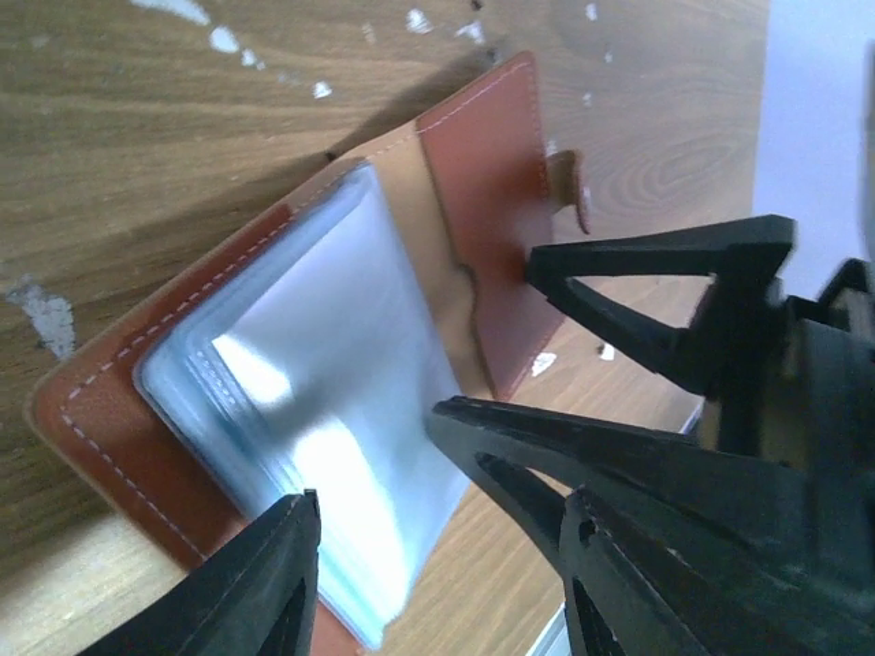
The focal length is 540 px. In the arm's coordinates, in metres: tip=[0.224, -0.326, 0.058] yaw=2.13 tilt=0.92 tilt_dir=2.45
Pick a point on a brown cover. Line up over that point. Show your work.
Brown cover: pixel (484, 187)
Spot straight below the gripper: (332, 480)
Error right in the picture: about 0.071 m
Error up in the picture: about 0.064 m
Picture right, in the arm's axes = (cos(yaw), sin(yaw)) = (cos(2.13), sin(2.13)) = (-0.531, 0.848)
Picture up, in the arm's axes = (-sin(yaw), cos(yaw)) = (-0.848, -0.531)
Move = error right * picture right + error up * picture up = 0.071 * (-0.531, 0.848) + 0.064 * (-0.848, -0.531) = (-0.092, 0.026) m
Goal = tip + move = (0.224, -0.326) + (-0.092, 0.026) = (0.132, -0.300) m
Length of the move = sqrt((-0.092)^2 + 0.026^2) = 0.096 m
Lined up before the move (within 0.02 m)? 0.096 >= 0.02, so no
